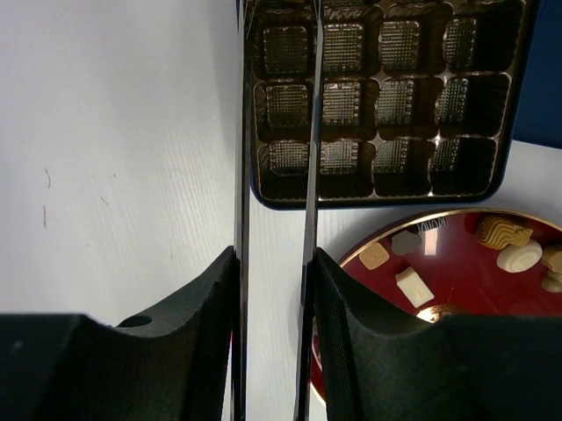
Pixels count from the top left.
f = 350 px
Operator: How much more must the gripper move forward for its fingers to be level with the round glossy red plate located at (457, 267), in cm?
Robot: 9.0
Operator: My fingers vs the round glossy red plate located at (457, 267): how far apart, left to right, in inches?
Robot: 6.9 right
